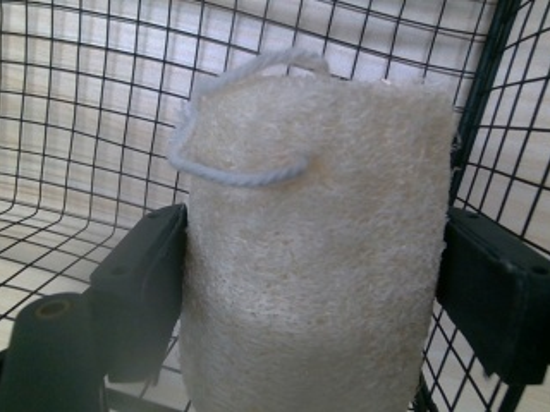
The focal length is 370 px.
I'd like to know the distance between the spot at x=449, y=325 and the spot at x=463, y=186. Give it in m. roughly 0.061 m
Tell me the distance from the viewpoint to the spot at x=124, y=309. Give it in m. Somewhere near 0.065 m.
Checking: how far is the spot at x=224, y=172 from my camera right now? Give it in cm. About 7.3 cm.
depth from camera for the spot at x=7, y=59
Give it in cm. Roughly 16.5 cm from the viewpoint.
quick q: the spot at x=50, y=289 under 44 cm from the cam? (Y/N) Y
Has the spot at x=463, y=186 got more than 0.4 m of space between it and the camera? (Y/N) N
